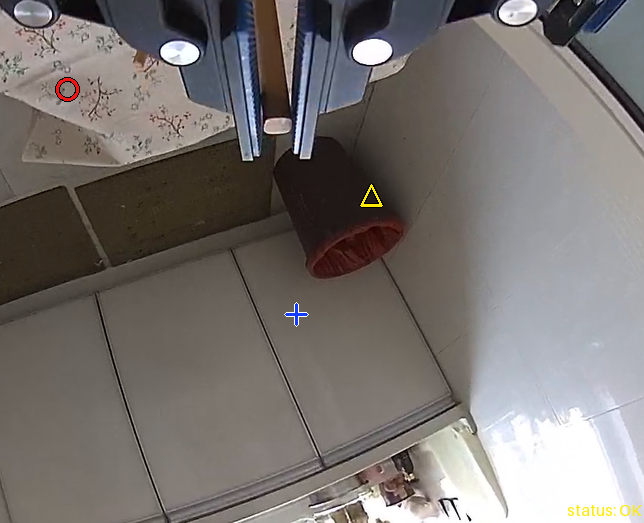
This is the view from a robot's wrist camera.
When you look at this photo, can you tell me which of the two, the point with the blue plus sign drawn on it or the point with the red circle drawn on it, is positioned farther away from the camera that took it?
That would be the point with the blue plus sign drawn on it.
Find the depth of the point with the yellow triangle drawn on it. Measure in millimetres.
I'd say 1141mm.
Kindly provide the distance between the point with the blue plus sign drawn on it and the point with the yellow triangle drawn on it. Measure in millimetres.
My estimate is 374mm.
